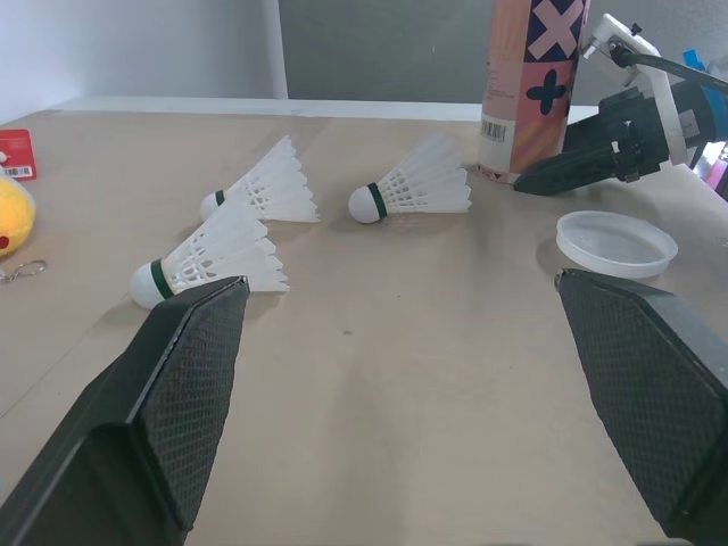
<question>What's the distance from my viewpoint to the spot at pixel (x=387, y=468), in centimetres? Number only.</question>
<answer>16.0</answer>
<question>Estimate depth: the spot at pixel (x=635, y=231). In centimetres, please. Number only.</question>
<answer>28.7</answer>
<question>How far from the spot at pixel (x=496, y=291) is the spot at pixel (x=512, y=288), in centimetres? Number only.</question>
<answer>1.0</answer>
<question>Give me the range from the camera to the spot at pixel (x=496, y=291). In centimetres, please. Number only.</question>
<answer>24.8</answer>
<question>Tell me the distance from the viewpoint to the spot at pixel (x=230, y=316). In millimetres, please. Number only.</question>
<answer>88</answer>
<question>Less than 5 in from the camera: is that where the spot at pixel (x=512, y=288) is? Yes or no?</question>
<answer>No.</answer>
